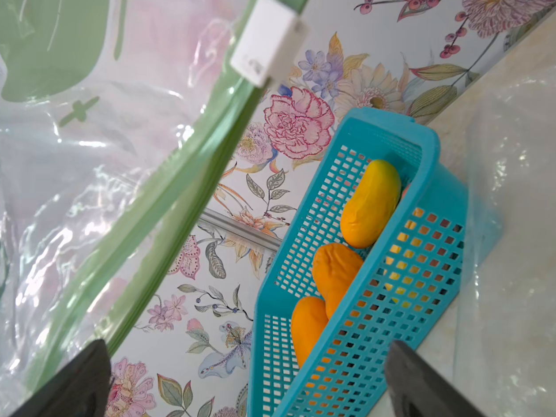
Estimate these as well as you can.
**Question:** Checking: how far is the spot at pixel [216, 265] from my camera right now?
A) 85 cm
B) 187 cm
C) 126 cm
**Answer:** A

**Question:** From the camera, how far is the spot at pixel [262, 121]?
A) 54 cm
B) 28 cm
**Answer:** A

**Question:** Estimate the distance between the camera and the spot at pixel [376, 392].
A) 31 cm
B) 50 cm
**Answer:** A

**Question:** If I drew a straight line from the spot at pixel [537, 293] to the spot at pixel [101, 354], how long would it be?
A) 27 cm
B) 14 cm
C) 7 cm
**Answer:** A

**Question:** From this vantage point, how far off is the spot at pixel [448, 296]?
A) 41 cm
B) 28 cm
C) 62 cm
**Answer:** B

